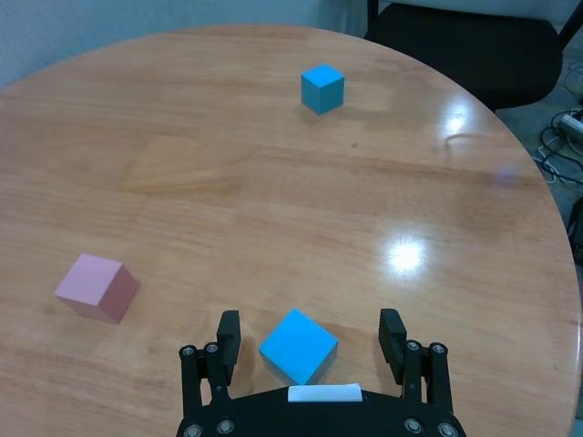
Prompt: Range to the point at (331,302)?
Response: 229 millimetres

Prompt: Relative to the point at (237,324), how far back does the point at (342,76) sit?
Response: 159 millimetres

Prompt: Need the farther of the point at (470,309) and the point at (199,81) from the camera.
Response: The point at (199,81)

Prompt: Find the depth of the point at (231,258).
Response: 254 millimetres

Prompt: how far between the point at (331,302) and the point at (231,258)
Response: 77 millimetres

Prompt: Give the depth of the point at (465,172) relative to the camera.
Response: 289 millimetres

